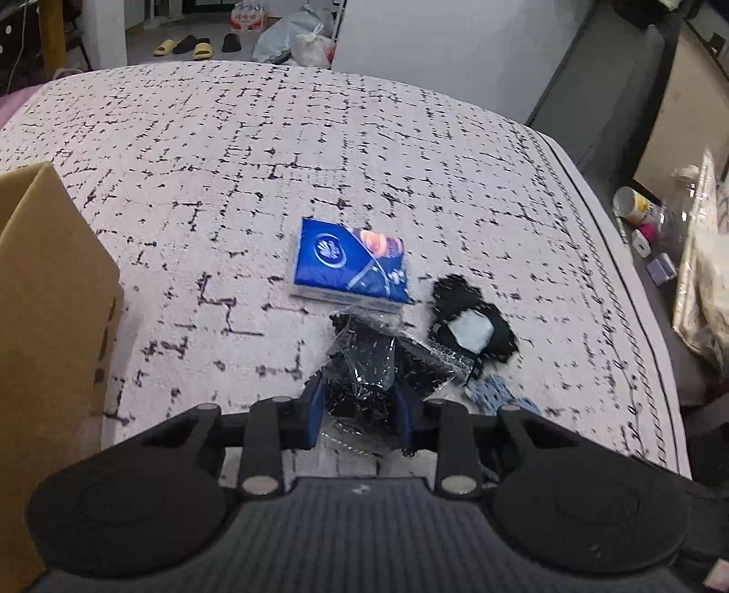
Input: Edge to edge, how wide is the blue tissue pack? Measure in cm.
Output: about 6.8 cm
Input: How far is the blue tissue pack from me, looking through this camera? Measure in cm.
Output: about 19.8 cm
